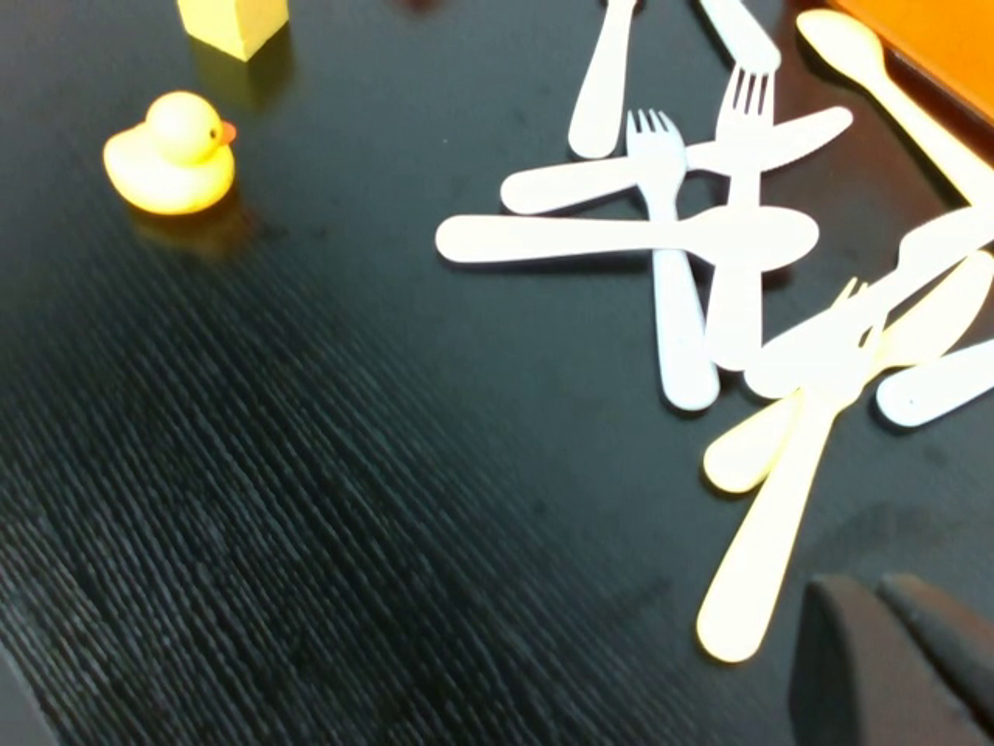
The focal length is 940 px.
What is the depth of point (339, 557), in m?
0.327
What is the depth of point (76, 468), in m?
0.337
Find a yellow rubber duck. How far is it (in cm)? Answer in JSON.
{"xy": [171, 153], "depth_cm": 37.9}
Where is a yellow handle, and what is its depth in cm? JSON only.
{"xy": [769, 544], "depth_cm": 33.2}
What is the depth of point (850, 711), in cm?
8.8
